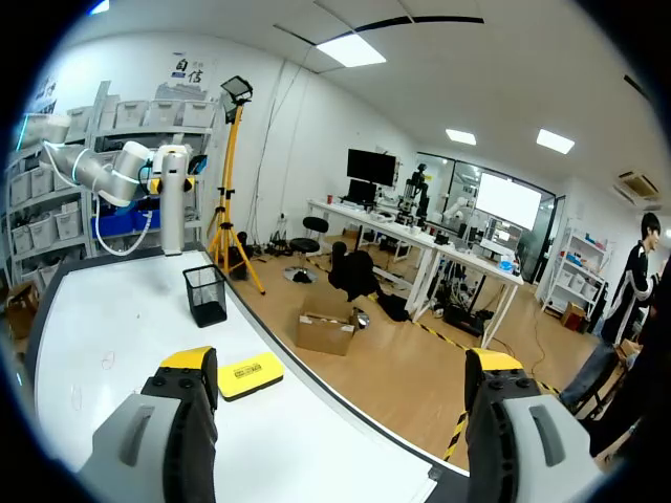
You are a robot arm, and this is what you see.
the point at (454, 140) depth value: 404.1 centimetres
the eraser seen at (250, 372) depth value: 27.9 centimetres
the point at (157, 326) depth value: 31.6 centimetres
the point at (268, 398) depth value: 26.9 centimetres
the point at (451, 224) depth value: 291.2 centimetres
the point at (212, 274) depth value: 41.7 centimetres
